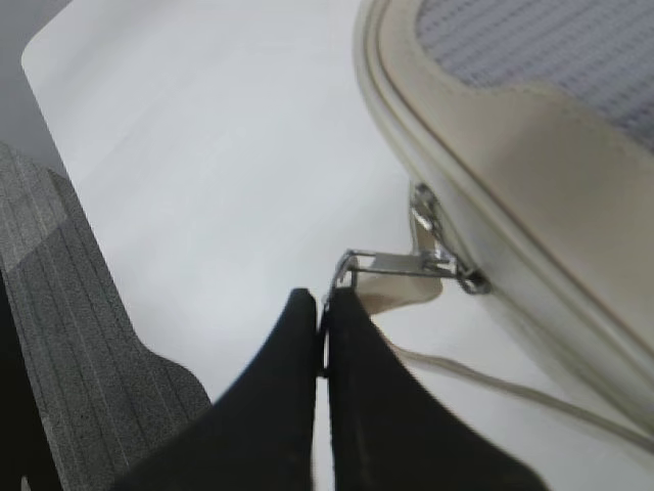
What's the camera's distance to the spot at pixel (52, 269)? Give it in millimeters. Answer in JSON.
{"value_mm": 1354}
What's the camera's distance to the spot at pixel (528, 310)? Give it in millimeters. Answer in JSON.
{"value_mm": 201}
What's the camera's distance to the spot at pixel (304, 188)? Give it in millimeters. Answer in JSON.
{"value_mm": 275}
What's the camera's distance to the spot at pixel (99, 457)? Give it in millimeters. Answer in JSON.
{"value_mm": 1086}
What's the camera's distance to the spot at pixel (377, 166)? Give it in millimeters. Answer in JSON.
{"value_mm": 260}
